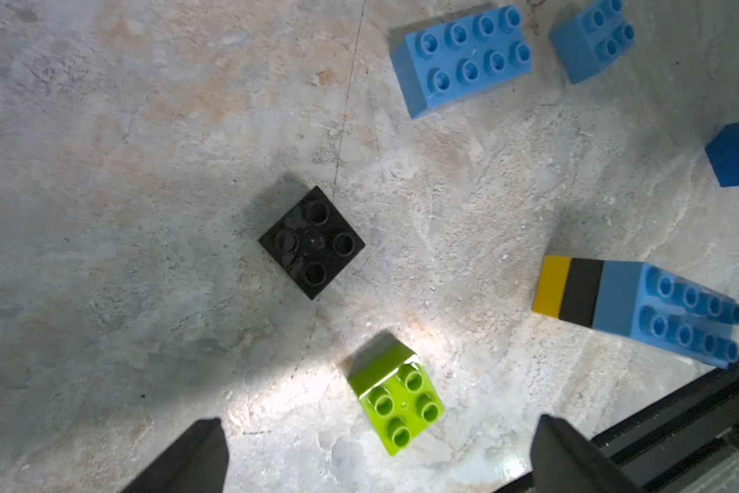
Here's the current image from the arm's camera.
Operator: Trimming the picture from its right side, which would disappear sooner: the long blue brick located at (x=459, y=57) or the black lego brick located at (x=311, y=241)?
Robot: the long blue brick
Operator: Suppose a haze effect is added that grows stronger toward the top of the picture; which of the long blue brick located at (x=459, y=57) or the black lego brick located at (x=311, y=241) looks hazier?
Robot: the long blue brick
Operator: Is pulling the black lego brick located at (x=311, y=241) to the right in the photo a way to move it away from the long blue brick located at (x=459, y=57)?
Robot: no
